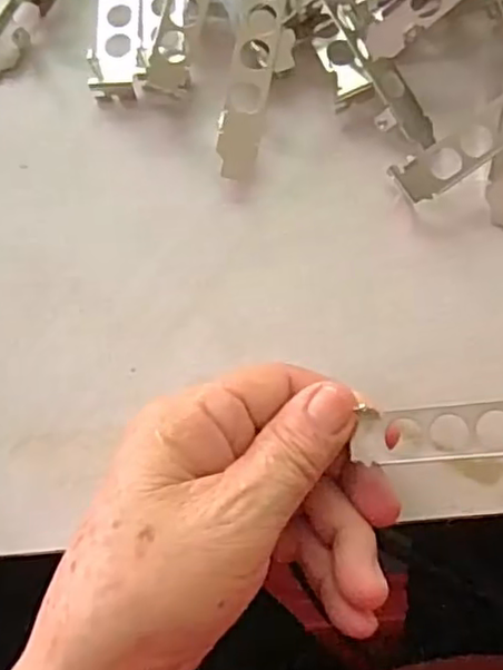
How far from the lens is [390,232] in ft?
0.97

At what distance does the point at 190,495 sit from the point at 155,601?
0.101ft

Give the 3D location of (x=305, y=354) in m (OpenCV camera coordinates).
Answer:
(0.023, 0.008, 0.291)

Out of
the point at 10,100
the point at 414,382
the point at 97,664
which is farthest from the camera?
the point at 10,100

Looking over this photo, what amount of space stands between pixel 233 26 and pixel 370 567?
22.3cm

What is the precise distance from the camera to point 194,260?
30.1 cm

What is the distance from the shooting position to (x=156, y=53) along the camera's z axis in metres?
0.30

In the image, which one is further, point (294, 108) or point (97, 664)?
point (294, 108)

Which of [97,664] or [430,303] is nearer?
[97,664]

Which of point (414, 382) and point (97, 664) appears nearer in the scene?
point (97, 664)

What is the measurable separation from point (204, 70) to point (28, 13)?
0.09 metres

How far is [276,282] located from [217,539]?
121mm

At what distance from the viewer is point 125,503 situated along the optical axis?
0.22 meters

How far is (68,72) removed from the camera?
312 millimetres

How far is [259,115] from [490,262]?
117 mm

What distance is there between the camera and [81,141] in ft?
1.01

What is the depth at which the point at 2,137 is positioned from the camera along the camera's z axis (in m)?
0.31

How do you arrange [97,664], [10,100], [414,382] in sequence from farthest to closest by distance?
[10,100] > [414,382] > [97,664]

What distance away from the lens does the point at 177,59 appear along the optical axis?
29.9 centimetres

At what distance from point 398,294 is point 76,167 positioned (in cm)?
15.3

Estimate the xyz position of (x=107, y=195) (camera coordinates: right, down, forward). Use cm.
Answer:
(-6.4, -6.2, 30.7)

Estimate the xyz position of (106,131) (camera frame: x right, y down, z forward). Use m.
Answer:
(-0.065, -0.092, 0.309)

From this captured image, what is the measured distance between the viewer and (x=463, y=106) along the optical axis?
0.30 meters
